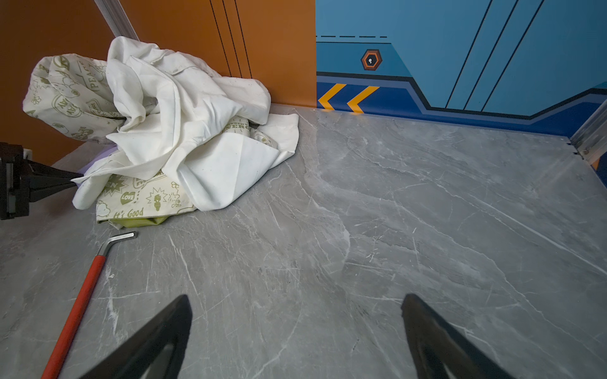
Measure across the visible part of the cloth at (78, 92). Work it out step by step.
Actual size ≈ 16.2 cm
Endpoints: (66, 135), (89, 58)
Size in pixels = √((89 - 66)² + (135 - 58)²) = 80 px
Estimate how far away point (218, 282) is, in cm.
30.7
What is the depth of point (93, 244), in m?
0.37
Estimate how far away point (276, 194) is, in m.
0.40
